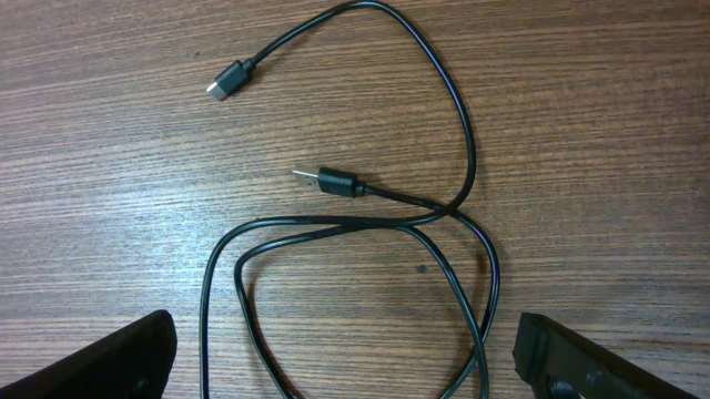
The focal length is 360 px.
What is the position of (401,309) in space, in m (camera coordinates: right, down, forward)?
(0.022, 0.049, 0.159)

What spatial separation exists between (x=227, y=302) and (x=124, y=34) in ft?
0.53

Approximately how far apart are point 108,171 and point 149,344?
0.15 m

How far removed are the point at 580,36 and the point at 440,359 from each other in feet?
0.50

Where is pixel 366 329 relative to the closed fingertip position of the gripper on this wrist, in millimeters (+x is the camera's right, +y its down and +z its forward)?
(7, 24, 66)

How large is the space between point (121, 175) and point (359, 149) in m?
0.13

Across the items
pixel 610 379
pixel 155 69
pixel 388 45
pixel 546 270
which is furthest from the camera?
pixel 155 69

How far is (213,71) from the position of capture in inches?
7.44

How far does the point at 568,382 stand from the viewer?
7.7cm

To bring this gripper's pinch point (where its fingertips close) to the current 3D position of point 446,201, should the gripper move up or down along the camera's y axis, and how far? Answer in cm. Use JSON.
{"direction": "up", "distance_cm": 3.4}

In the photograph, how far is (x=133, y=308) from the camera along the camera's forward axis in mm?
186

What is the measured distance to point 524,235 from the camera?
0.15 metres

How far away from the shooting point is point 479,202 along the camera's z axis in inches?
6.17

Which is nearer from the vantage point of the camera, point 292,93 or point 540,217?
point 540,217

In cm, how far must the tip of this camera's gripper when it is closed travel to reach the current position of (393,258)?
7.0

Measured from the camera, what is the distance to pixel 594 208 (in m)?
0.15

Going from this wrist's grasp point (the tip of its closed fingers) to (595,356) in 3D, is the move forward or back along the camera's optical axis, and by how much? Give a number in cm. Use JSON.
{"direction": "back", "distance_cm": 2.5}

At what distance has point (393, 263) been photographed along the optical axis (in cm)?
16.2

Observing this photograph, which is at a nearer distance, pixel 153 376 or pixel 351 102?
pixel 153 376

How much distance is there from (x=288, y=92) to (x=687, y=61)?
0.17 m

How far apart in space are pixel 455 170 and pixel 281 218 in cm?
8.4

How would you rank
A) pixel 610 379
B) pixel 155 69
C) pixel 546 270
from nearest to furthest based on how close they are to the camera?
pixel 610 379, pixel 546 270, pixel 155 69

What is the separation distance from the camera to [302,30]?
179 mm

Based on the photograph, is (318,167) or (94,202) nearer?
(318,167)

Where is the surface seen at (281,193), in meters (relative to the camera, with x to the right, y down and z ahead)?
(-0.034, -0.002, 0.175)

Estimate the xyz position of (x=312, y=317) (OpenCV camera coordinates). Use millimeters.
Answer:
(-18, 55, 167)

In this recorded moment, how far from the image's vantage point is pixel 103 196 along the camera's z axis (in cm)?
19.6
